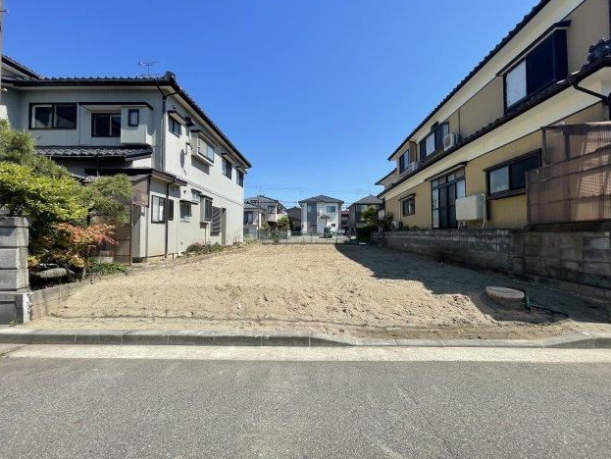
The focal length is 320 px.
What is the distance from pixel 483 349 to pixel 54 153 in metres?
14.1

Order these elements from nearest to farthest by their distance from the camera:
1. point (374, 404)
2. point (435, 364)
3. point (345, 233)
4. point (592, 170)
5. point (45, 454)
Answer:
1. point (45, 454)
2. point (374, 404)
3. point (435, 364)
4. point (592, 170)
5. point (345, 233)

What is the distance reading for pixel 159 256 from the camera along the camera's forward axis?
11.6 meters

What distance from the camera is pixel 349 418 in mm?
2544

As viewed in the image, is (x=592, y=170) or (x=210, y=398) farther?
(x=592, y=170)

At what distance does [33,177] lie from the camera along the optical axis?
556cm

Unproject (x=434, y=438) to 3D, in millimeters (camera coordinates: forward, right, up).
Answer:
(2285, 933, -1508)

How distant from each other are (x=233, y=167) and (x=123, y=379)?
2034cm

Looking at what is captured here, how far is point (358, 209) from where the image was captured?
5403cm

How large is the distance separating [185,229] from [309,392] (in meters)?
12.5

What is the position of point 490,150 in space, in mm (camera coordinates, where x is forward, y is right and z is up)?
(9658, 5688, 2423)

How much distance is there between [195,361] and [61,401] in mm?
1246

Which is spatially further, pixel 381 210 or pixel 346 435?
pixel 381 210

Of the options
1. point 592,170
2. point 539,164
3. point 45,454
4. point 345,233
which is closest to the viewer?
point 45,454

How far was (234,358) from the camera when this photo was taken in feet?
12.4

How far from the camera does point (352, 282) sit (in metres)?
6.97

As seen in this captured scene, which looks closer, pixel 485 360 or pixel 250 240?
pixel 485 360

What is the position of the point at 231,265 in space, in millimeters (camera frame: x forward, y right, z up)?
(10238, -2367, -1151)

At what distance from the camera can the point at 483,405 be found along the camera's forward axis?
2701 mm

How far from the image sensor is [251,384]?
3118mm

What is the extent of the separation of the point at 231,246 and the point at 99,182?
1165 cm

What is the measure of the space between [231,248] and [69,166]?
8.69 metres

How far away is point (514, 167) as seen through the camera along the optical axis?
8662mm
